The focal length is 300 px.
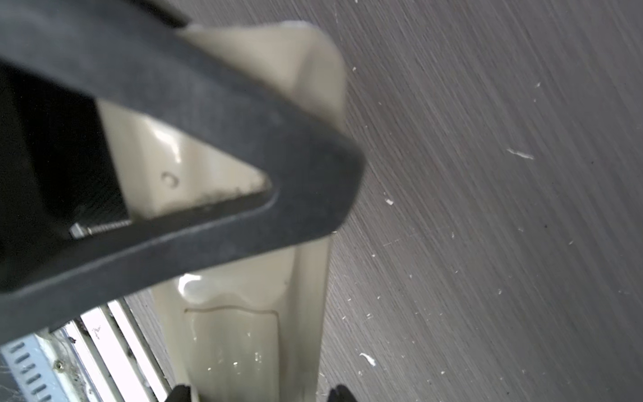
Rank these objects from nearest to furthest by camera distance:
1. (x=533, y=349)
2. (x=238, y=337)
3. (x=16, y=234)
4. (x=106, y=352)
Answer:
(x=16, y=234) → (x=238, y=337) → (x=106, y=352) → (x=533, y=349)

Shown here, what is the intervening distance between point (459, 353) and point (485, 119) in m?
0.195

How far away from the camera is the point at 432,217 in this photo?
0.294 m

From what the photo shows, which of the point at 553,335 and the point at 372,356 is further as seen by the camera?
the point at 553,335

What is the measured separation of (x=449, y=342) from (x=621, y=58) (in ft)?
0.870

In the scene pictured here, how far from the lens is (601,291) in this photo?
31.0 centimetres

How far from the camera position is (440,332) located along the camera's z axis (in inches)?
11.41

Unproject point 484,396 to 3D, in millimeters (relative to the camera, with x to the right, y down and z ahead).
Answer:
(142, 165, 292)

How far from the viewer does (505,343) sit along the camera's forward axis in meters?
0.297

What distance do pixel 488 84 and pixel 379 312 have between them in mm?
210

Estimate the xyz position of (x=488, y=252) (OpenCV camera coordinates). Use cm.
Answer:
(14.2, 4.4, 29.9)

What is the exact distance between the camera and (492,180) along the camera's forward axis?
11.90 inches

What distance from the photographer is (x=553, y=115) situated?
0.311 m

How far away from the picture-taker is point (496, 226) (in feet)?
0.987

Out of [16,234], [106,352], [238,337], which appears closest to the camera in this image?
[16,234]

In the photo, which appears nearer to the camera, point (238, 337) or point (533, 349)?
point (238, 337)

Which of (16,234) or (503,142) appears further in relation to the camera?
(503,142)

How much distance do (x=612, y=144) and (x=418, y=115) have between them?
6.34 inches

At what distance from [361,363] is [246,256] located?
264mm

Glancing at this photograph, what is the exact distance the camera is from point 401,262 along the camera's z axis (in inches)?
11.36

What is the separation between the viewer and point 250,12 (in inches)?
11.12

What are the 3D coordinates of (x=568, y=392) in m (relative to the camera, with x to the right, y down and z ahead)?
(0.211, 0.158, 0.302)

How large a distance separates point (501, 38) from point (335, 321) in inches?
10.70
